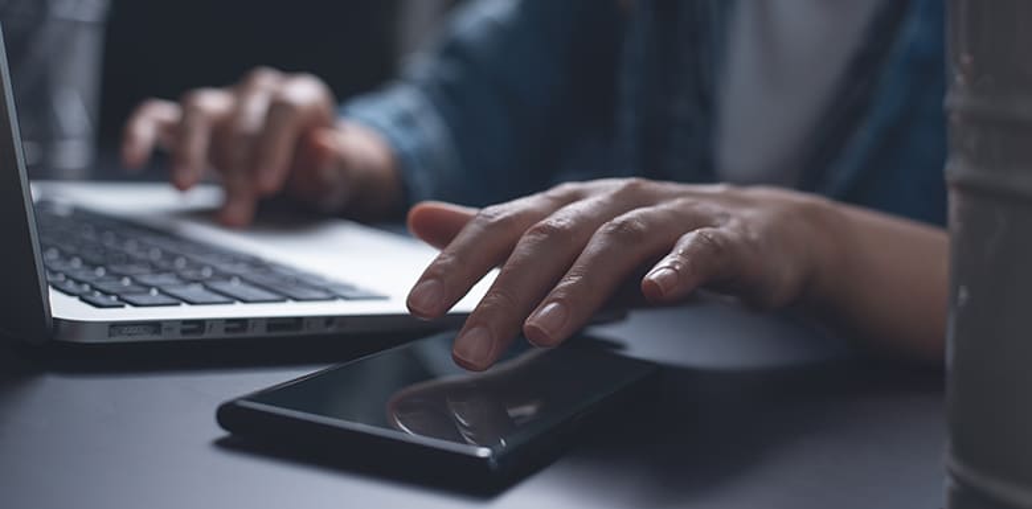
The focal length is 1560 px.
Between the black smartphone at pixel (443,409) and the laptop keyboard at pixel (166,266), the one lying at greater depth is the laptop keyboard.
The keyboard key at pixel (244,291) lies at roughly 59 centimetres from the camera.
